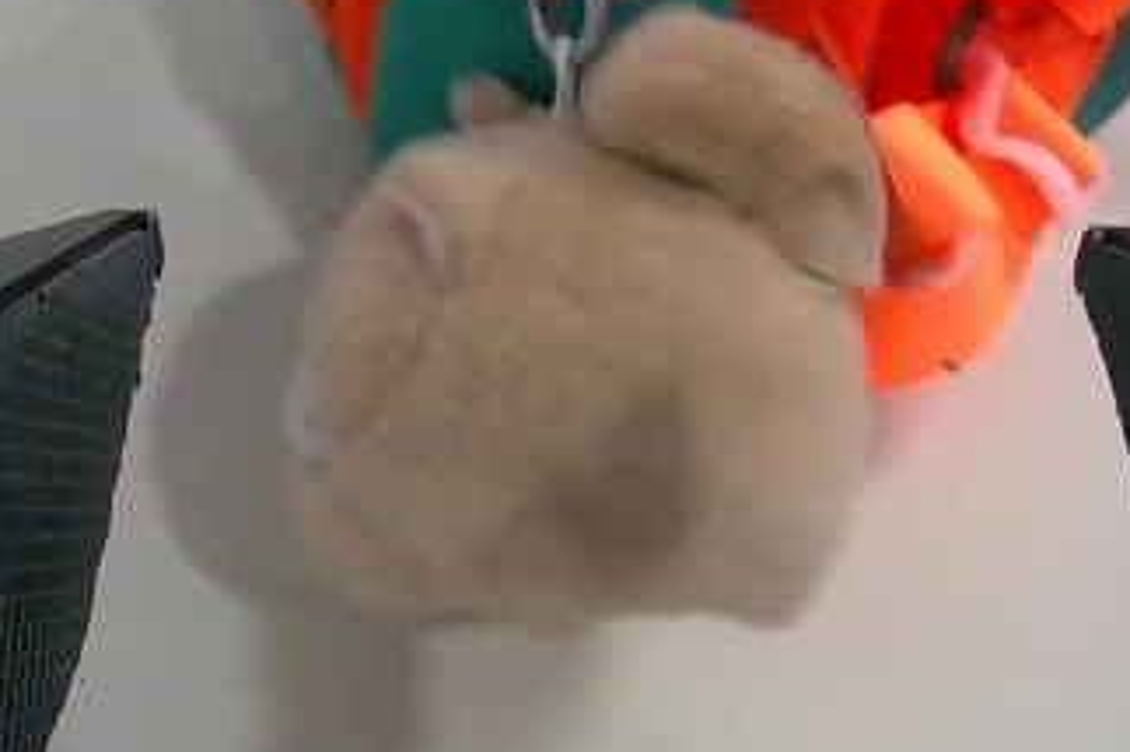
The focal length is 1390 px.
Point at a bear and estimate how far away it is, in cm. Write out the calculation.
Location: (585, 330)
Edge pixels: (565, 626), (608, 44)
Size in pixels = √((608 − 565)² + (626 − 44)²) = 584 px
Actual size ≈ 6.2 cm
Distance = focal length × actual size / size in pixels = 1390 × 6.2 / 584 = 14.8 cm
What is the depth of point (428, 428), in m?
0.137
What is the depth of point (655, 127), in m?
0.143
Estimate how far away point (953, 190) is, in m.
0.192
